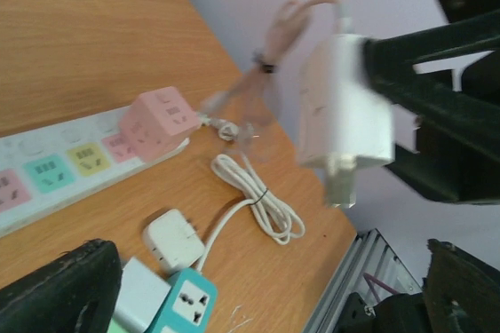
**Question:** Were the power strip @ 39,181 and the pink cube @ 158,119 swapped, would the camera then see the pink cube @ 158,119 to the left or right of the power strip @ 39,181?
a) left
b) right
**Answer:** a

**Question:** Suppose the photo fades out column by column, beginning on the right. Is the power strip @ 39,181 gone before the middle of the picture?
a) yes
b) no
**Answer:** b

